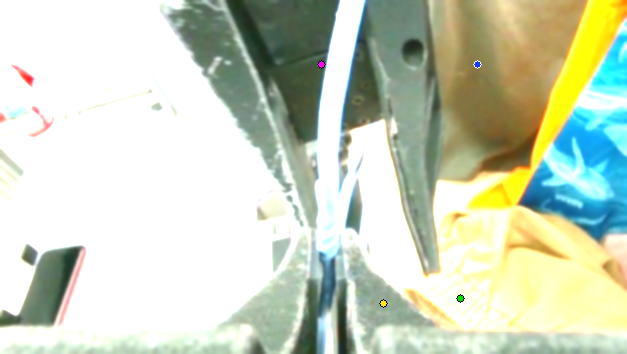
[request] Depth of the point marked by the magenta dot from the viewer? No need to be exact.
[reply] 18 cm
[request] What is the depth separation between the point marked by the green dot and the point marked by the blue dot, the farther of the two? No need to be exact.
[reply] 12 cm
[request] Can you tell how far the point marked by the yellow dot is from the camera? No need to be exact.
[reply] 9 cm
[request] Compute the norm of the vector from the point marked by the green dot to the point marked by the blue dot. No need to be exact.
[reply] 27 cm
